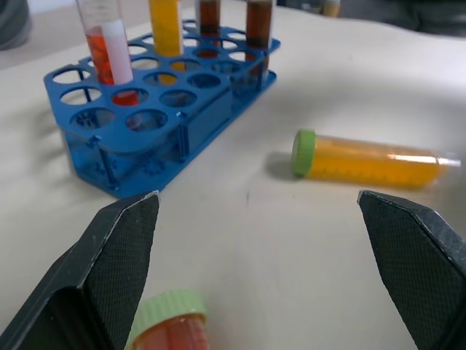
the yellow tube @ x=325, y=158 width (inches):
1.2
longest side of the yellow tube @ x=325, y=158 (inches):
4.4
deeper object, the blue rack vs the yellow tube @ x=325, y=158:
yellow tube
